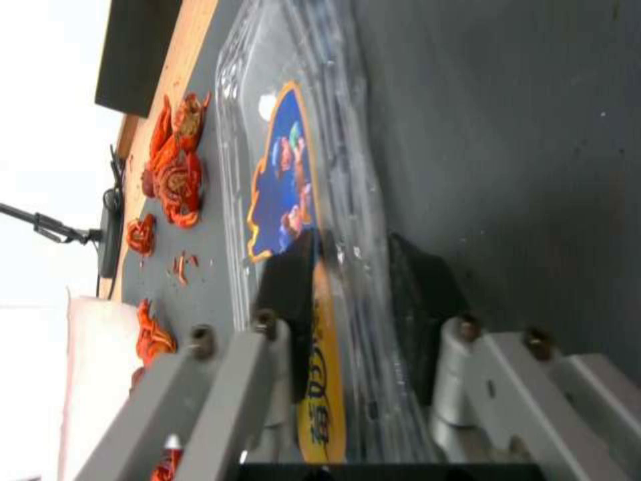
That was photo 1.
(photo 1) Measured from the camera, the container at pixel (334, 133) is 13.7 cm away.
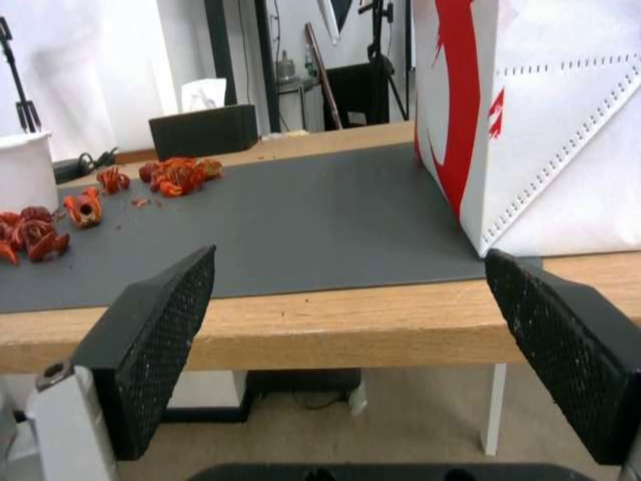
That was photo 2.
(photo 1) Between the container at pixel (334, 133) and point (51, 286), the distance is 126.3 cm.
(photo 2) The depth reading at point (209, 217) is 39.2 cm.
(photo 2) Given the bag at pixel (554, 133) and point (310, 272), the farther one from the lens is point (310, 272).
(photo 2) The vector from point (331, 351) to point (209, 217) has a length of 25.4 cm.
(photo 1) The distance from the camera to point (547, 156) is 9.7 cm.
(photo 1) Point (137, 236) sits 44.1 cm from the camera.
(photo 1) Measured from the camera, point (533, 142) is 10.0 cm away.
